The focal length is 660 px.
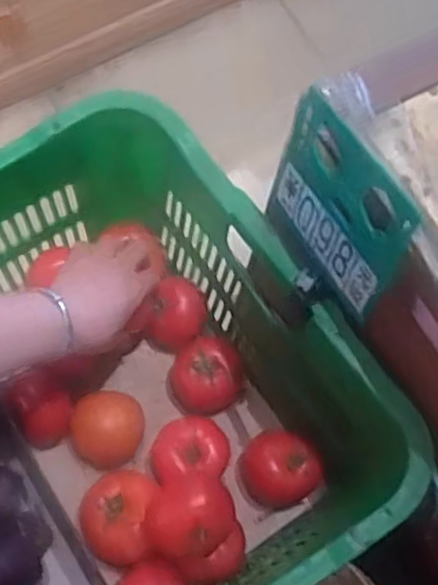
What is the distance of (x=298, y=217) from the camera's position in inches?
18.40

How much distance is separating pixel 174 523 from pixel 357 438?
162mm

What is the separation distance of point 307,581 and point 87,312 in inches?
10.49

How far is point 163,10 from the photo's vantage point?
1521mm

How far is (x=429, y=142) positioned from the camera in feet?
1.461

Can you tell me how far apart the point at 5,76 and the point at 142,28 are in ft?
1.068

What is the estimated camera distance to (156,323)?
64.0cm

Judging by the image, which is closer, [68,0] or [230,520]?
[230,520]

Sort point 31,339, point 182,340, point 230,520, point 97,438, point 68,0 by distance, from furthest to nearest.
point 68,0, point 182,340, point 97,438, point 230,520, point 31,339

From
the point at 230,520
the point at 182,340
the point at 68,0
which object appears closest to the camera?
the point at 230,520

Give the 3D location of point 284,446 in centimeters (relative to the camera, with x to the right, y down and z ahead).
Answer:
(6.0, 14.1, 59.5)

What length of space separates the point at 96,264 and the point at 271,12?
4.157ft

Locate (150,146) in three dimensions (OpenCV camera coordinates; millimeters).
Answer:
(-61, -125, 590)

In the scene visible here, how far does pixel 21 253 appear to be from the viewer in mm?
647

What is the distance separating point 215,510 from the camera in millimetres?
517

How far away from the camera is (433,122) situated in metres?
0.451

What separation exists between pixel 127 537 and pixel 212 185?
0.304m

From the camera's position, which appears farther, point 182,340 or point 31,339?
point 182,340

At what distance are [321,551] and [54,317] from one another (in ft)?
0.841

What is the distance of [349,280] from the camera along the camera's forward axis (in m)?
0.431

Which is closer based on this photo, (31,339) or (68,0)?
(31,339)

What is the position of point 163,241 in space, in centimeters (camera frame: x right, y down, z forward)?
(-5.7, -5.1, 68.6)

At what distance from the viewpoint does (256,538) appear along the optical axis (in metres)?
0.611
